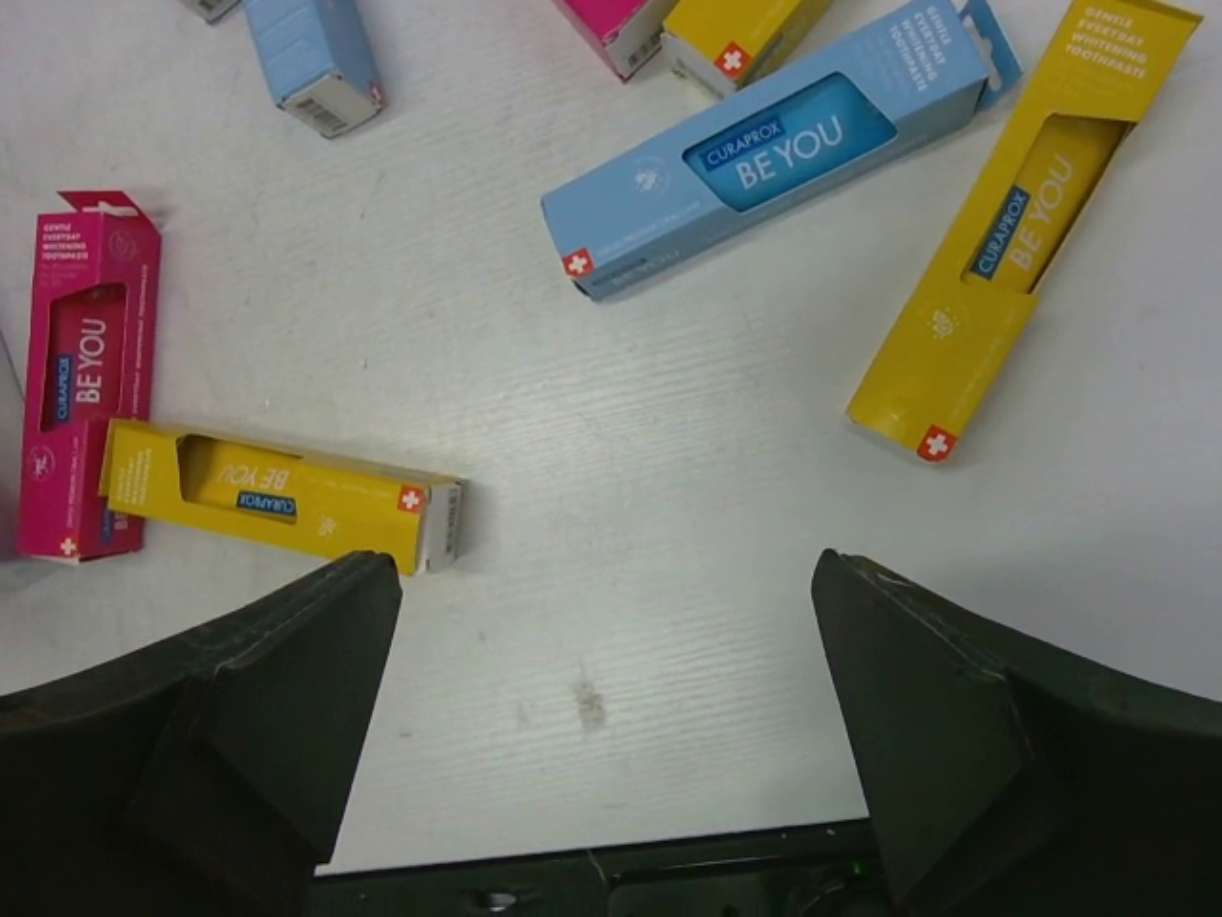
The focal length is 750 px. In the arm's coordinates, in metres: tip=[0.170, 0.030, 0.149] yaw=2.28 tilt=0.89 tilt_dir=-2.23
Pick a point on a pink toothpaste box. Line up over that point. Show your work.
Pink toothpaste box: at (621, 29)
Spot straight below the gripper: (691, 503)
Error right in the picture ~ -0.024 m
Error up in the picture ~ 0.179 m
Picture right, in the arm's axes = (cos(yaw), sin(yaw)) = (cos(2.28), sin(2.28)) = (-0.651, 0.759)
Picture up, in the arm's axes = (-sin(yaw), cos(yaw)) = (-0.759, -0.651)
Move = error right * picture right + error up * picture up = -0.024 * (-0.651, 0.759) + 0.179 * (-0.759, -0.651) = (-0.120, -0.135) m
New position = tip + move = (0.170, 0.030) + (-0.120, -0.135) = (0.050, -0.105) m
Length of the move = sqrt((-0.120)**2 + (-0.135)**2) = 0.181 m
Lined up before the move (within 0.02 m)? 0.181 >= 0.02, so no
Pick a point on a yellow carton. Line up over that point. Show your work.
Yellow carton: at (1110, 58)
Spot straight below the gripper: (691, 503)
Error right in the picture ~ 0.137 m
Error up in the picture ~ 0.147 m
Picture right, in the arm's axes = (cos(yaw), sin(yaw)) = (cos(2.28), sin(2.28)) = (-0.651, 0.759)
Picture up, in the arm's axes = (-sin(yaw), cos(yaw)) = (-0.759, -0.651)
Move = error right * picture right + error up * picture up = 0.137 * (-0.651, 0.759) + 0.147 * (-0.759, -0.651) = (-0.201, 0.008) m
New position = tip + move = (0.170, 0.030) + (-0.201, 0.008) = (-0.031, 0.038) m
Length of the move = sqrt((-0.201)**2 + 0.008**2) = 0.201 m
Lined up before the move (within 0.02 m)? 0.201 >= 0.02, so no
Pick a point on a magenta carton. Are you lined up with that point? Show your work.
Magenta carton: at (100, 249)
Spot straight below the gripper: (691, 503)
Error right in the picture ~ -0.267 m
Error up in the picture ~ 0.111 m
Picture right, in the arm's axes = (cos(yaw), sin(yaw)) = (cos(2.28), sin(2.28)) = (-0.651, 0.759)
Picture up, in the arm's axes = (-sin(yaw), cos(yaw)) = (-0.759, -0.651)
Move = error right * picture right + error up * picture up = -0.267 * (-0.651, 0.759) + 0.111 * (-0.759, -0.651) = (0.090, -0.275) m
New position = tip + move = (0.170, 0.030) + (0.090, -0.275) = (0.260, -0.245) m
Length of the move = sqrt(0.090**2 + (-0.275)**2) = 0.289 m
Lined up (within 0.02 m)? 0.289 >= 0.02, so no
